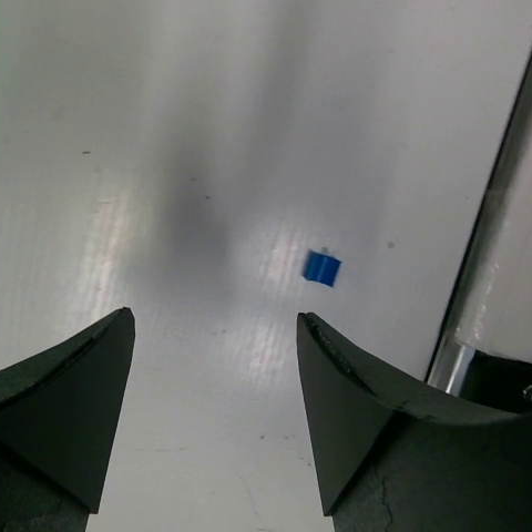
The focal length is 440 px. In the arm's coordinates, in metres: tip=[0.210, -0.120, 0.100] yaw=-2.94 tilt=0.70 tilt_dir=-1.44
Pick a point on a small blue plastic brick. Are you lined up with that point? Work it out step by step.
Small blue plastic brick: at (323, 266)
Spot straight below the gripper: (211, 268)
Gap right in the image ≈ 0.063 m
Gap up in the image ≈ 0.002 m
Image right, in the arm's axes = (cos(yaw), sin(yaw)) = (cos(-2.94), sin(-2.94)) = (-0.980, -0.200)
Image up, in the arm's axes = (-sin(yaw), cos(yaw)) = (0.200, -0.980)
Move = gap right × image right + gap up × image up = 0.063 × (-0.980, -0.200) + 0.002 × (0.200, -0.980) = (-0.061, -0.015) m
Target = tip + move = (0.210, -0.120) + (-0.061, -0.015) = (0.149, -0.135) m
Distance to move = √((-0.061)² + (-0.015)²) = 0.063 m
Lined up (within 0.02 m)? 0.063 ≥ 0.02, so no
